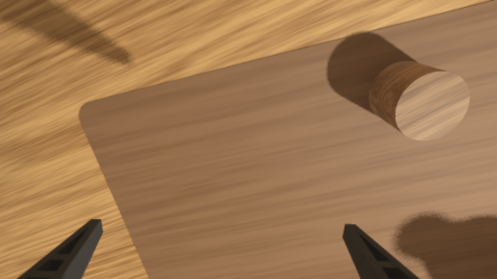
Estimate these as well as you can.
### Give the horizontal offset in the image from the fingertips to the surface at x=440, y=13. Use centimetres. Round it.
Right: 11 centimetres

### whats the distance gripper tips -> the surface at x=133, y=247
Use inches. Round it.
6 inches

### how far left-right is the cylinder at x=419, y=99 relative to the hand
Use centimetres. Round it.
Right: 9 centimetres

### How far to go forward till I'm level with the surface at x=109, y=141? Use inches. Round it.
4 inches

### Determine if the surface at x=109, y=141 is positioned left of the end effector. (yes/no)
Yes

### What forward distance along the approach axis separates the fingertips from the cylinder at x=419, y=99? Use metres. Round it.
0.06 metres

